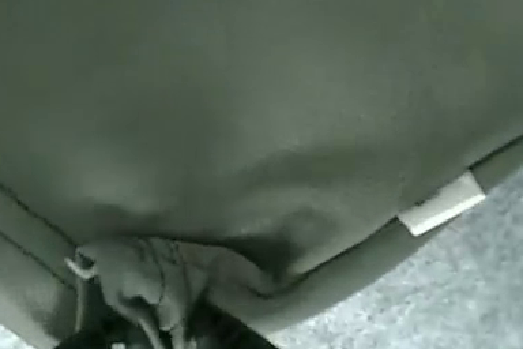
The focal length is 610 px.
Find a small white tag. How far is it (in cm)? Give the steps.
Pixel: (440, 202)
Endpoints: (406, 228), (477, 184)
Size in the image = √((477 - 406)² + (228 - 184)²) = 84 px
Actual size ≈ 1.8 cm
Depth = focal length · actual size / size in the image = 610 · 1.8 / 84 = 13.1 cm
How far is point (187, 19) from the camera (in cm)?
11.1
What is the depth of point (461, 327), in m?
0.16
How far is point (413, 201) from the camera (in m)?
0.13
